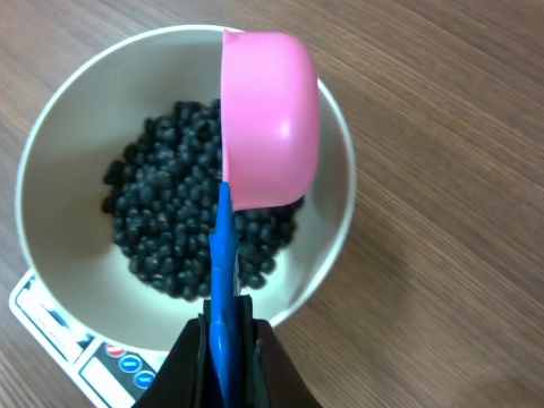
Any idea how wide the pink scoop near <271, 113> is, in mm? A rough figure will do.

35

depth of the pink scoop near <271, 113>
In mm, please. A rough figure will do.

129

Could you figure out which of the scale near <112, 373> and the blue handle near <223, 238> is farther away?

scale

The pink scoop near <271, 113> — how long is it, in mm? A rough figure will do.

68

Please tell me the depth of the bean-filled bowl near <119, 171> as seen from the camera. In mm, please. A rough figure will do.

243

